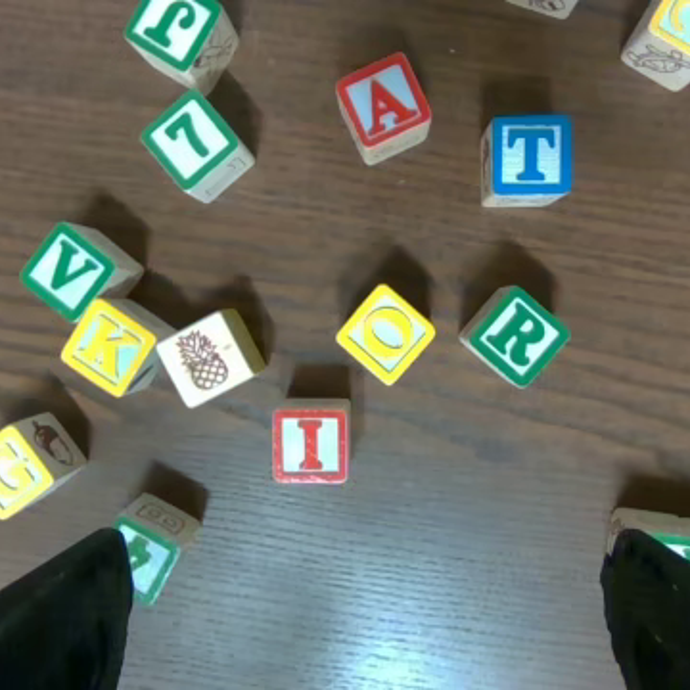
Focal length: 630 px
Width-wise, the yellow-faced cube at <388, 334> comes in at 3.0 centimeters.
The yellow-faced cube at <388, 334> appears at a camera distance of 24.5 centimeters.
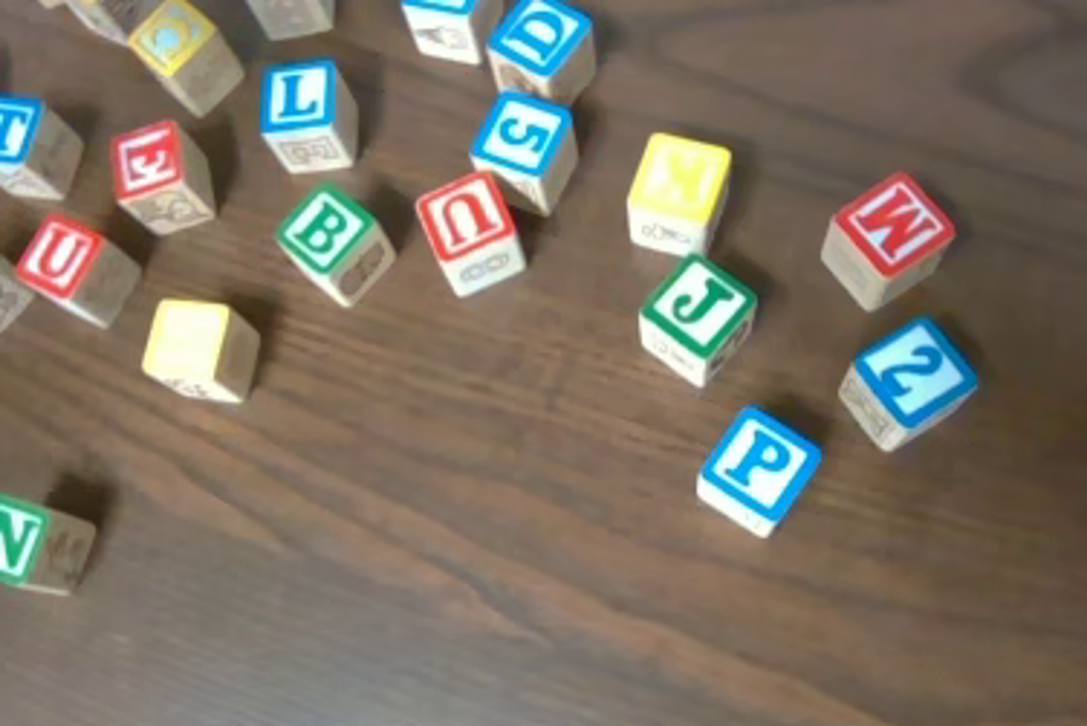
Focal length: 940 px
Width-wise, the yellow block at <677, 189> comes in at 3.1 centimeters.
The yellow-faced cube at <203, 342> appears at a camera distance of 35.3 centimeters.
